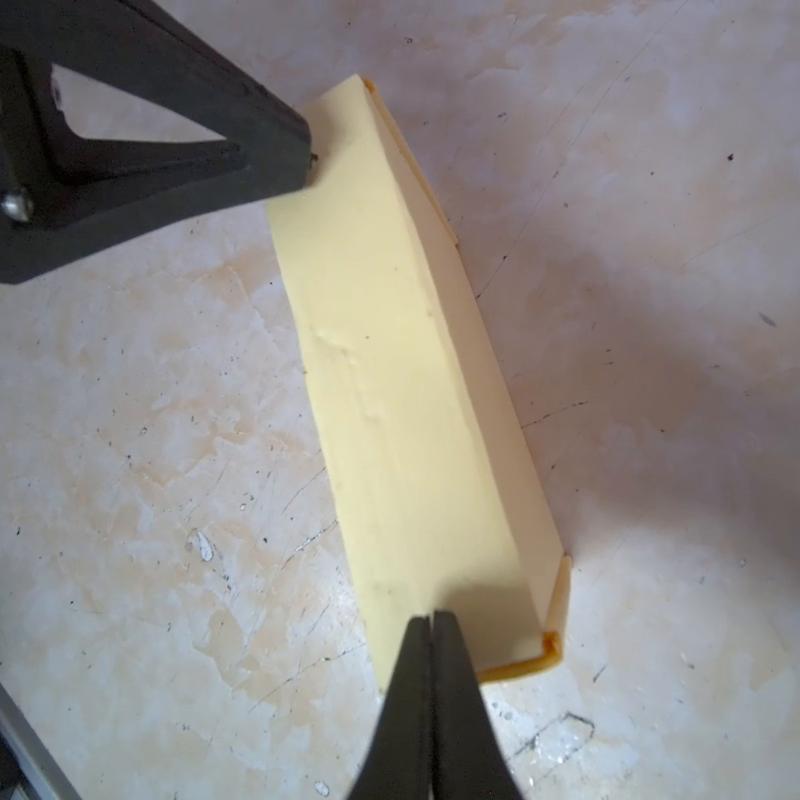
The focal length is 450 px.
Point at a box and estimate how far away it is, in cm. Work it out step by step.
Pixel: (401, 387)
Endpoints: (341, 82), (488, 683)
Apparent span = sqrt((488 - 341)^2 + (683 - 82)^2) = 619 px
True span: about 14.9 cm
Depth = focal length * true span / apparent span = 450 * 14.9 / 619 = 10.8 cm
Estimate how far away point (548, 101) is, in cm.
21.8
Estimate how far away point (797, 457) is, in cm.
16.4
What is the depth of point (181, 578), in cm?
25.4
